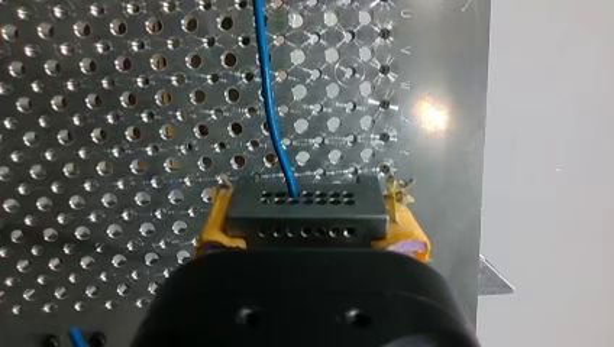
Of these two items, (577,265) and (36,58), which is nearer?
(36,58)

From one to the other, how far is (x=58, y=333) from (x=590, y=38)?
39.7cm

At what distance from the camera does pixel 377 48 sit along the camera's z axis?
0.874 ft

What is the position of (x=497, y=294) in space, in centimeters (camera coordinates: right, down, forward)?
(13.7, 7.9, 31.7)

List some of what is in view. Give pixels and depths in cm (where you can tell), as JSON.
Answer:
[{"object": "blue cable", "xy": [271, 109]}, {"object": "black connector", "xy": [304, 216], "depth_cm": 11.6}]

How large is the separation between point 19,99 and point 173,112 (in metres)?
0.089

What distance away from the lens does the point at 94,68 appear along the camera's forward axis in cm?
26.2

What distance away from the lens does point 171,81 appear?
266 millimetres

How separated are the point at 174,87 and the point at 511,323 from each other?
0.290 metres

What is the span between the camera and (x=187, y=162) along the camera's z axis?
0.920 ft

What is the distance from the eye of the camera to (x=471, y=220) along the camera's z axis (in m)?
0.296

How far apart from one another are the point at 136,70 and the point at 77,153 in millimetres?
64

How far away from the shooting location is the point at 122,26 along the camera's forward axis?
25.9 centimetres

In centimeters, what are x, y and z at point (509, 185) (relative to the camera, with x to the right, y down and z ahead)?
(13.7, 0.0, 29.9)

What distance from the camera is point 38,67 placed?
0.842 feet

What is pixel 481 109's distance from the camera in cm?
28.0
